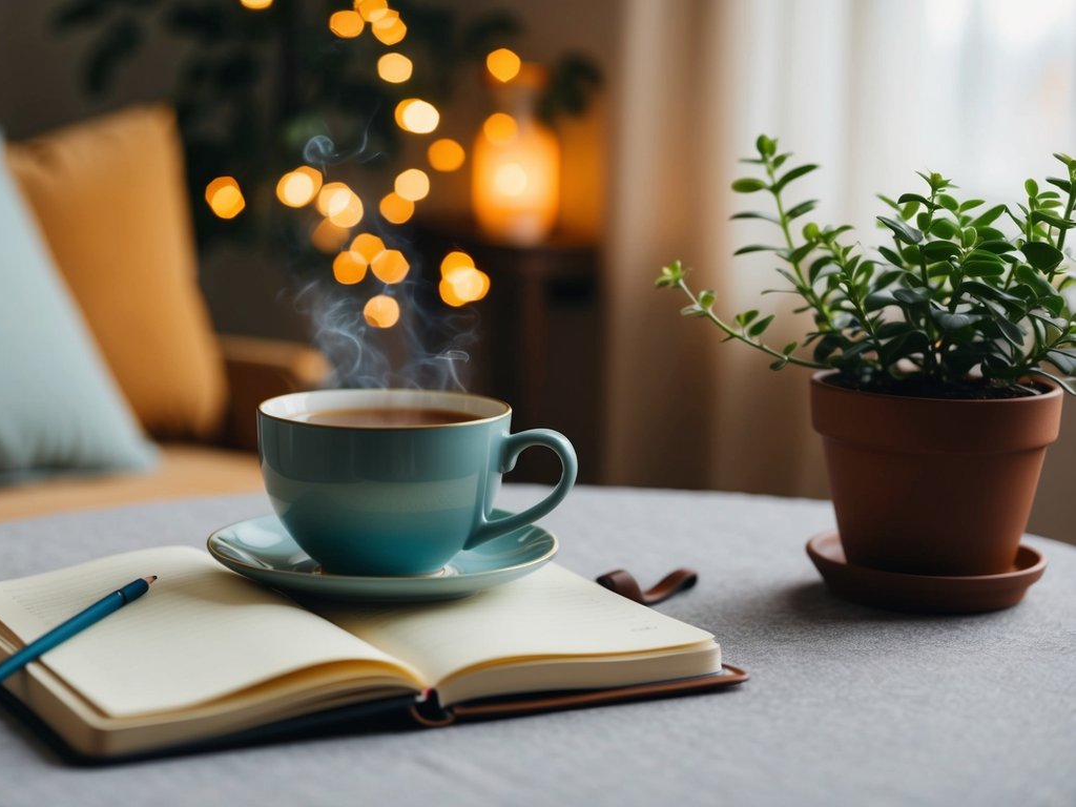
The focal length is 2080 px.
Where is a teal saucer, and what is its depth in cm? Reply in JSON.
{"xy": [305, 575], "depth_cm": 90.0}
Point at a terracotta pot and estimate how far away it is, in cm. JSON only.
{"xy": [932, 475], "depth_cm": 95.0}
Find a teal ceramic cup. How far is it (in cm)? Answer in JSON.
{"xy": [395, 477], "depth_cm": 89.9}
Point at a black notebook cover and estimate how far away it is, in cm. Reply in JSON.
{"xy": [360, 715], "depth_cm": 80.4}
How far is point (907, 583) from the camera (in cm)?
95.6
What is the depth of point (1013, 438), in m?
0.942
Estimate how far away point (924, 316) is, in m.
0.945
